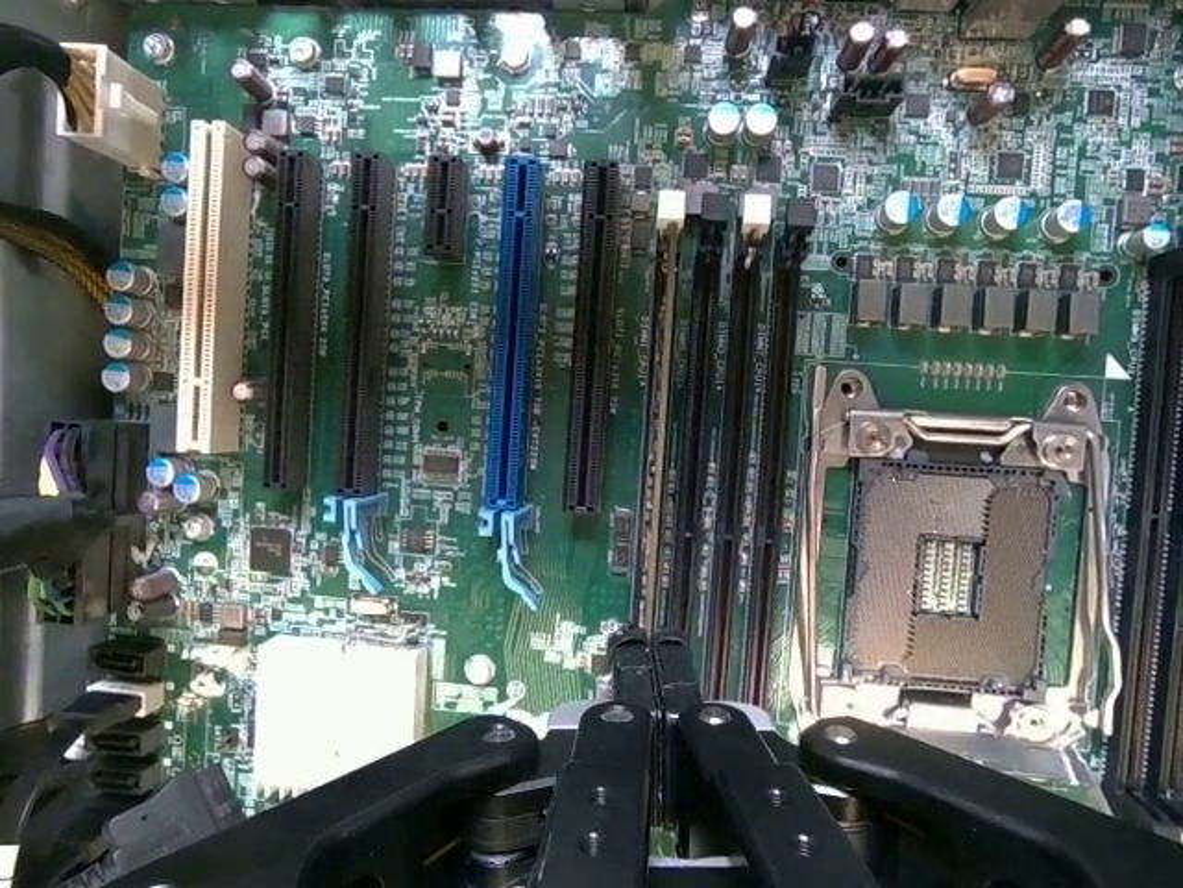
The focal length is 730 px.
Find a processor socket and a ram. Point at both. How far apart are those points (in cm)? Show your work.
Processor socket: at (962, 555), depth: about 18.7 cm
Ram: at (653, 444), depth: about 19.1 cm
Difference across the image: about 8.4 cm
Depth difference = 19.1 - 18.7 = 0.4 cm
Total distance = sqrt(difference across the image^2 + depth difference^2) = sqrt(8.4^2 + 0.4^2) = 8.4 cm
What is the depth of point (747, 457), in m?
0.19
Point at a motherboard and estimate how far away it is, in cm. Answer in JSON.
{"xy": [463, 369], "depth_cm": 19.7}
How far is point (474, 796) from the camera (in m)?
0.10
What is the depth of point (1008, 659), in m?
0.19
